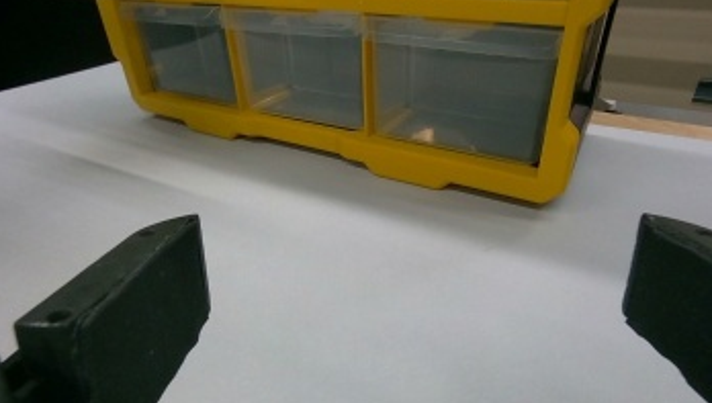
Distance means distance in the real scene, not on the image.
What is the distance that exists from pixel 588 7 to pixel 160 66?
35.4 centimetres

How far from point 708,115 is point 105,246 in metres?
1.44

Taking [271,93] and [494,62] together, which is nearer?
[494,62]

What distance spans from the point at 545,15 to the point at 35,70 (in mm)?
1335

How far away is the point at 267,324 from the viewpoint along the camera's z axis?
202 millimetres

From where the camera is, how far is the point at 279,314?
0.21 meters

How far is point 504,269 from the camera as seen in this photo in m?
0.22

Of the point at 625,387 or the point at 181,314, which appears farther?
the point at 625,387

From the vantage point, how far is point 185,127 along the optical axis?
41.2cm

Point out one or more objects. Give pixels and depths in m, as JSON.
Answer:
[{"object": "organizer", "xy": [455, 174], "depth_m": 0.282}]

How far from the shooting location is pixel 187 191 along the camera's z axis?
310mm

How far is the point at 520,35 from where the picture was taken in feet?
0.75

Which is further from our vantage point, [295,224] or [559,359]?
[295,224]

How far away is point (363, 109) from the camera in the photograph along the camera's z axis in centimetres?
30.9

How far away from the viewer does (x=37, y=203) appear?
0.31 meters

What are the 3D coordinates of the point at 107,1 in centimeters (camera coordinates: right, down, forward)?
(-21.0, -17.0, 38.4)

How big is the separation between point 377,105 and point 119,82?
39.9 cm

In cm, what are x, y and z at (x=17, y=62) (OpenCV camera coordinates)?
(-84.2, -34.7, 114.0)
